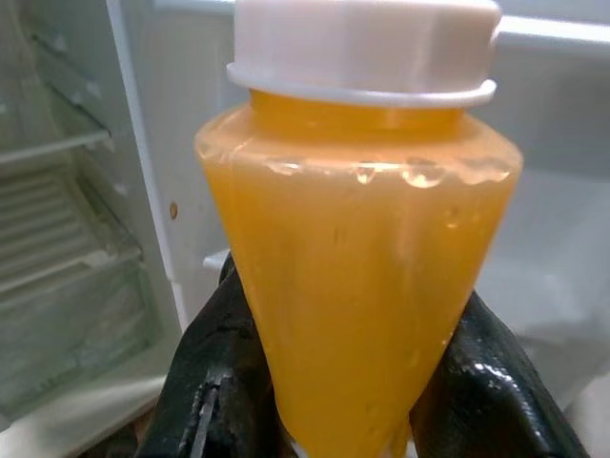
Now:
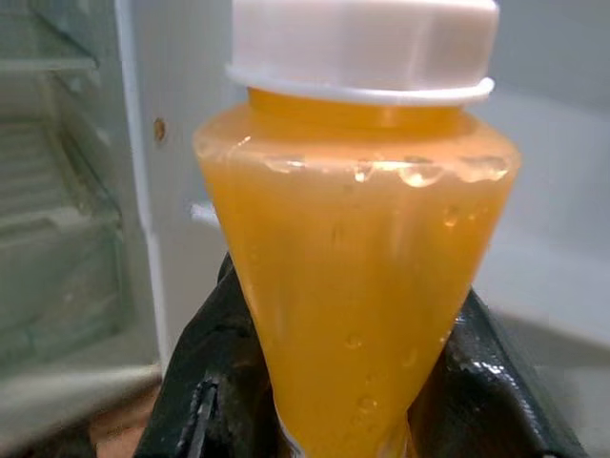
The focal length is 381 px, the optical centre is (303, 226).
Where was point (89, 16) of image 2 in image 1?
[101, 100]
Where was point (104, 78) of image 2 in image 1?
[119, 148]
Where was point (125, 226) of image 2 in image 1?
[146, 259]
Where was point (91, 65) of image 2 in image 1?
[105, 135]
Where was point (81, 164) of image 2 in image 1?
[101, 207]
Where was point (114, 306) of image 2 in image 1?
[143, 325]
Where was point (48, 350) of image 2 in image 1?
[92, 368]
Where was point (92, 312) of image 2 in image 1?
[125, 332]
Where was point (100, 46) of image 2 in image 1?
[113, 124]
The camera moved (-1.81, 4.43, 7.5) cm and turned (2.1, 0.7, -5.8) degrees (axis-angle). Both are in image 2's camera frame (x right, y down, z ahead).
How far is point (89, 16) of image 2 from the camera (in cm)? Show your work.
Match in image 1: (101, 100)
Lens distortion: small
Corrected for the turn = (101, 100) rotated by (-2.1, -0.7, 5.8) degrees = (111, 95)
Disparity in y = 95 - 16 = 79 px
Pixels from centre = 95 - 226 = -131 px
Depth = (focal length · move down - pixels from centre · move ahead) / disparity = (381 · 4.43 - (-131) · 7.5) / 79 = (1687.83 - (-982.5)) / 79 = 2670.33 / 79 = 33.8 cm
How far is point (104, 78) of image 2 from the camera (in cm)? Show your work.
Match in image 1: (119, 148)
Lens distortion: small
Corrected for the turn = (119, 148) rotated by (-2.1, -0.7, 5.8) degrees = (123, 144)
Disparity in y = 144 - 78 = 66 px
Pixels from centre = 144 - 226 = -82 px
Depth = (focal length · move down - pixels from centre · move ahead) / disparity = (381 · 4.43 - (-82) · 7.5) / 66 = (1687.83 - (-615)) / 66 = 2302.83 / 66 = 34.9 cm
